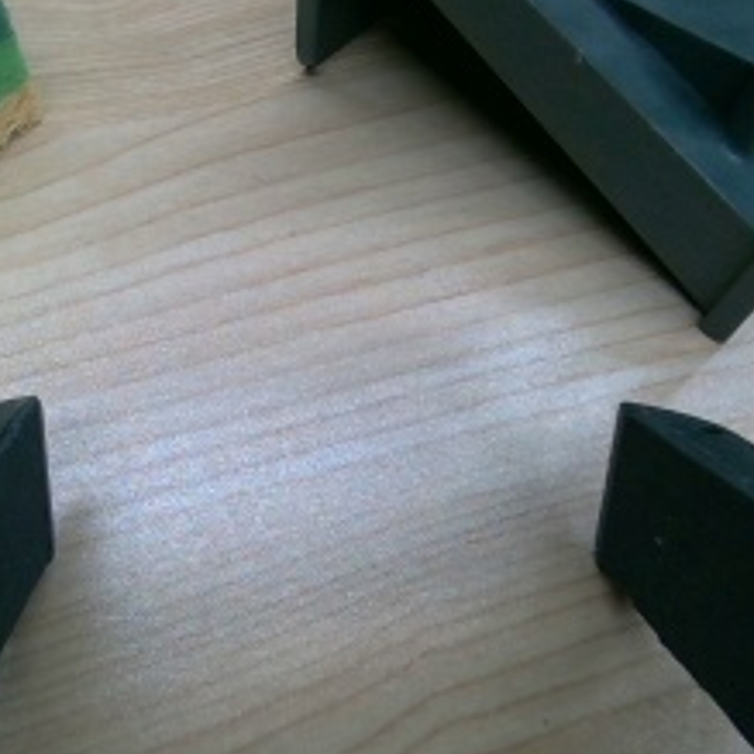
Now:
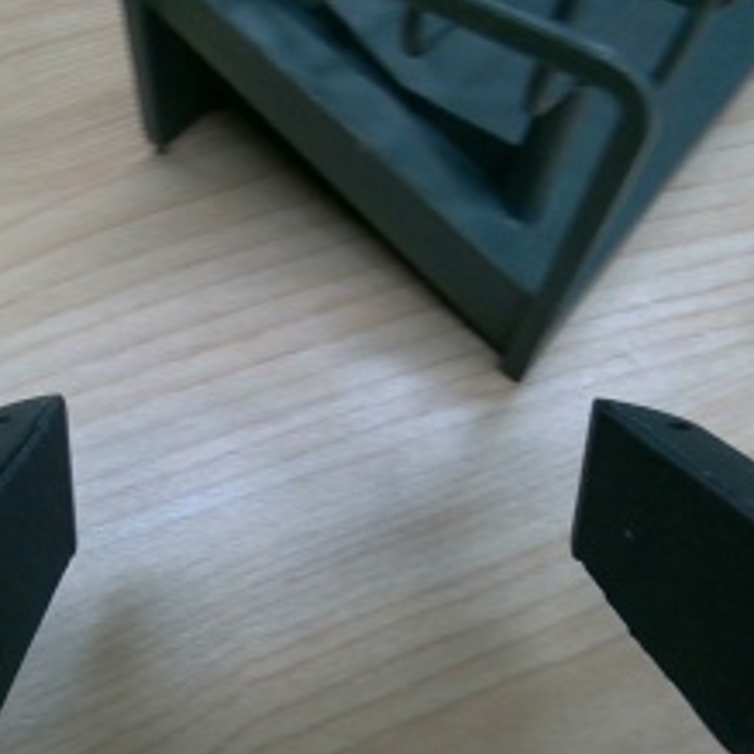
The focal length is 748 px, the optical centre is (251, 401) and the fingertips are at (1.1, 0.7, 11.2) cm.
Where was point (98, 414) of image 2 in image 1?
[245, 347]
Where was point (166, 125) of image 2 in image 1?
[321, 44]
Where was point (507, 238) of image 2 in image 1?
[731, 174]
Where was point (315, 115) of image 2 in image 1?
[523, 19]
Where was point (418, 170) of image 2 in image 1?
[637, 90]
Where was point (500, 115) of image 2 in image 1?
[735, 32]
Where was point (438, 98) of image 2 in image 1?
[662, 10]
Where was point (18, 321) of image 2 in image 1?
[160, 241]
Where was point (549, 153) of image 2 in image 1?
out of view
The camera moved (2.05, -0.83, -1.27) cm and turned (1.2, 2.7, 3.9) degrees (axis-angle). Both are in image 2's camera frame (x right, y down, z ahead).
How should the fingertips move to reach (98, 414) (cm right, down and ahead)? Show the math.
Same point in image 1: (245, 347)
Lens distortion: small
Corrected for the turn = (245, 347) rotated by (-1.2, -2.7, -3.9) degrees = (207, 364)
Disparity in x = 207 − 98 = 109 px
Pixels from centre = 207 − 251 = -44 px
Depth = (focal length × move right − pixels from centre × move ahead) / disparity = (748 × 2.05 − (-44) × (-1.27)) / 109 = (1533.4 − 55.88) / 109 = 1477.52 / 109 = 13.6 cm
Right of the camera = (x − centre x) × depth / focal length = (98 − 251) × 13.6 / 748 = -2.8 cm
Down from the camera = (y − centre y) × depth / focal length = (414 − 401) × 13.6 / 748 = 0.2 cm
Offset = (right, down, depth) − fingertips = (-2.8, 0.2, 13.6) − (1.1, 0.7, 11.2) = (-3.9, -0.5, 2.4) cm
If I closed now, would that point be between the fingertips? no
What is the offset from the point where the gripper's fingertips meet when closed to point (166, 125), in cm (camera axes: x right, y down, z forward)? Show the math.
Same point in image 1: (321, 44)
Lens distortion: small
Corrected for the turn = (321, 44) rotated by (-1.2, -2.7, -3.9) degrees = (262, 61)
Disparity in x = 262 − 166 = 96 px
Pixels from centre = 262 − 251 = 11 px
Depth = (focal length × move right − pixels from centre × move ahead) / disparity = (748 × 2.05 − 11 × (-1.27)) / 96 = (1533.4 − (-13.97)) / 96 = 1547.37 / 96 = 16.1 cm
Right of the camera = (x − centre x) × depth / focal length = (166 − 251) × 16.1 / 748 = -1.8 cm
Down from the camera = (y − centre y) × depth / focal length = (125 − 401) × 16.1 / 748 = -5.9 cm
Offset = (right, down, depth) − fingertips = (-1.8, -5.9, 16.1) − (1.1, 0.7, 11.2) = (-2.9, -6.6, 4.9) cm
If I closed now, would that point be between the fingertips? no
